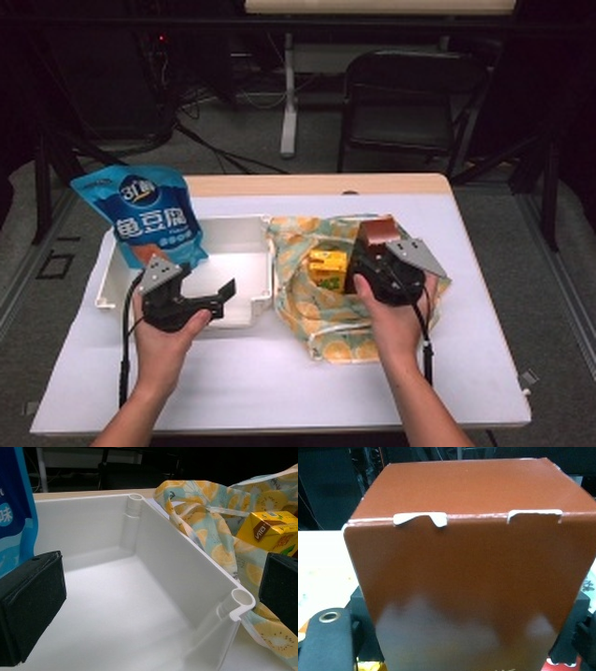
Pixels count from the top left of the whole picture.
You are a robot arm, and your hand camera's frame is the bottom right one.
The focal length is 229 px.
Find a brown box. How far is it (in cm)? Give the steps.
Location: (474, 591)
Edge pixels: (356, 572), (587, 572)
Span in pixels = 587 - 356 = 231 px
Real span ≈ 5.5 cm
Distance = focal length × real span / span in pixels = 229 × 5.5 / 231 = 5.5 cm
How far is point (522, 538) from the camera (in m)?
0.049
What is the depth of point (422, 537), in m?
0.049
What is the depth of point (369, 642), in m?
0.080
